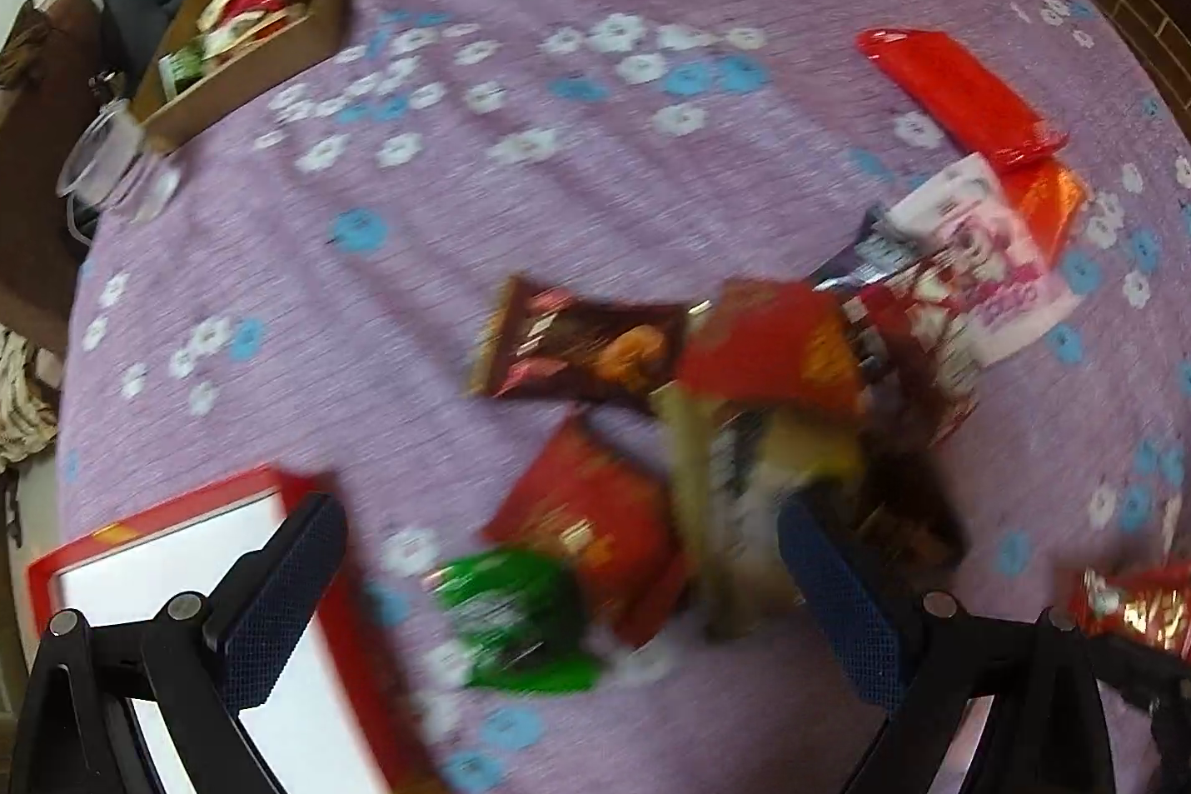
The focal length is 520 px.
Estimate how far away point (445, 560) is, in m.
0.17
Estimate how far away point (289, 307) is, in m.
0.21
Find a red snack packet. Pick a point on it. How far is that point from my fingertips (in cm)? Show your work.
Where the fingertips would meet: at (560, 480), depth ~ 13.1 cm
Red snack packet: at (585, 507), depth ~ 13.9 cm
Forward = object depth - fingertip depth = 13.9 - 13.1 = 0.8 cm
Right of the fingertips ~ 0.7 cm
Down from the fingertips ~ 1.0 cm
Distance = sqrt(forward**2 + right**2 + down**2) = sqrt(0.8**2 + 0.7**2 + 1.0**2) = 1.5 cm
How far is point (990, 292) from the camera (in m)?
0.13
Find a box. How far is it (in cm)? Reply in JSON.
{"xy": [306, 42], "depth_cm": 26.2}
